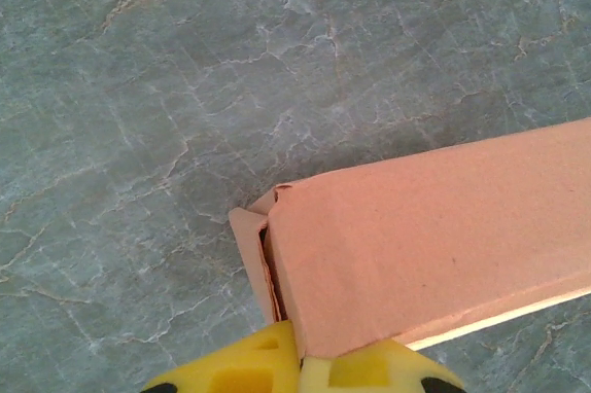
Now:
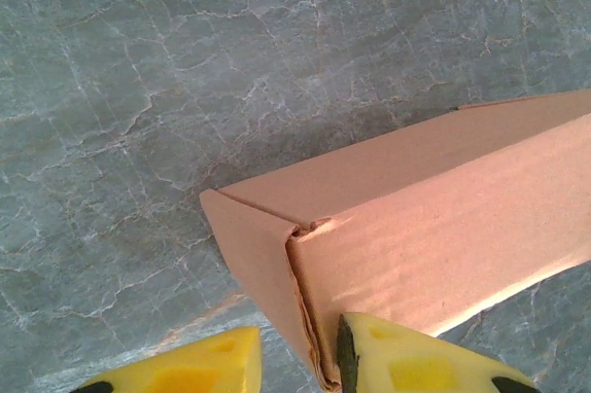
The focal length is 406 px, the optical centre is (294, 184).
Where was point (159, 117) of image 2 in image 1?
[195, 159]
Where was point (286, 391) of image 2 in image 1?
out of view
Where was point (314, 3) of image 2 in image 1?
[330, 36]
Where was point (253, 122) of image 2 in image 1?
[282, 155]
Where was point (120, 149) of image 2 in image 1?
[164, 191]
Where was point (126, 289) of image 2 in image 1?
[177, 316]
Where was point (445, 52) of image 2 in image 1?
[474, 62]
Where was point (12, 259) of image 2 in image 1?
[82, 293]
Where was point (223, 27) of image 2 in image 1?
[246, 71]
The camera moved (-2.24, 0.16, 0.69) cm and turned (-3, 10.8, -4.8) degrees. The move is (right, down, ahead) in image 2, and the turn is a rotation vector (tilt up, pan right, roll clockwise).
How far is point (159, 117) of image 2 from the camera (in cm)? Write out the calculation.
Match in image 1: (195, 159)
Lens distortion: small
With the camera's turn undone = (195, 159) rotated by (3, -10.8, 4.8) degrees = (112, 123)
Disparity in x = 112 - 159 = -47 px
Pixels from centre = 112 - 294 = -182 px
Depth = (focal length × move right - pixels from centre × move ahead) / disparity = (406 × (-2.24) - (-182) × 0.69) / (-47) = (-909.44 - (-125.58)) / (-47) = -783.86 / (-47) = 16.7 cm
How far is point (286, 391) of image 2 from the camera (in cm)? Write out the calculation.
Match in image 1: out of view, so can't triangulate
Depth ≈ 20.4 cm
